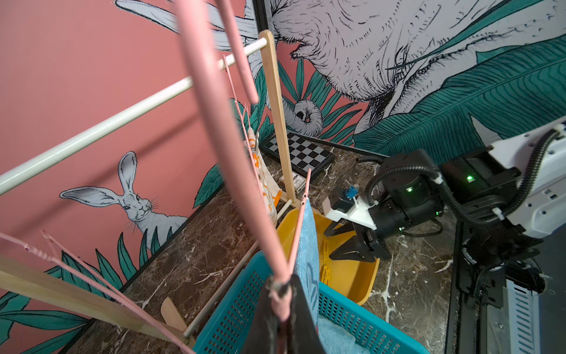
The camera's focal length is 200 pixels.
| viewer distance to the spot at (300, 142) | 33 in |
| depth of the spot at (261, 304) | 3 in |
| distant one of the spot at (369, 77), the spot at (105, 219) | the spot at (369, 77) |
